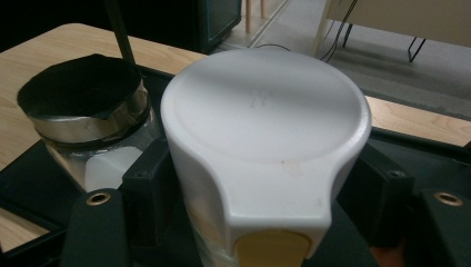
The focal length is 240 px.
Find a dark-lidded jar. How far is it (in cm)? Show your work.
Location: (83, 101)
Endpoints: (48, 149), (144, 88)
Size in the image = sqrt((144 - 48)**2 + (149 - 88)**2) = 114 px
Physical size ~ 5.5 cm
Distance from the camera = focal length * physical size / size in the image = 240 * 5.5 / 114 = 11.6 cm
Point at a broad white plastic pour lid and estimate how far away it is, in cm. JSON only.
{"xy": [267, 118], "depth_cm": 5.4}
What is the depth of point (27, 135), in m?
0.246
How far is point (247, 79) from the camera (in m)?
0.066
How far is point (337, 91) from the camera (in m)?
0.061
